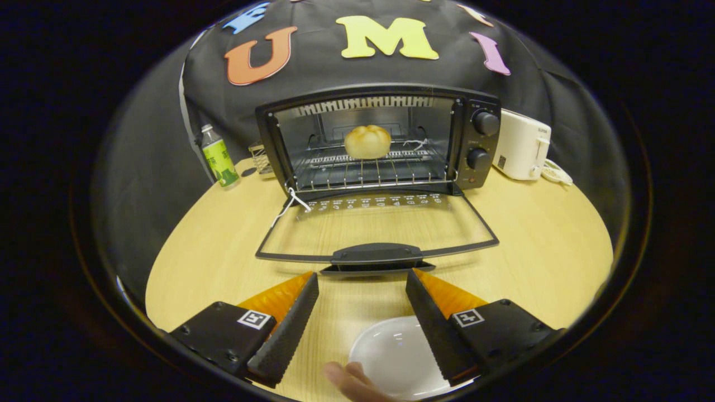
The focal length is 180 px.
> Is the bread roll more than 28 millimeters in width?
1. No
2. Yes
2
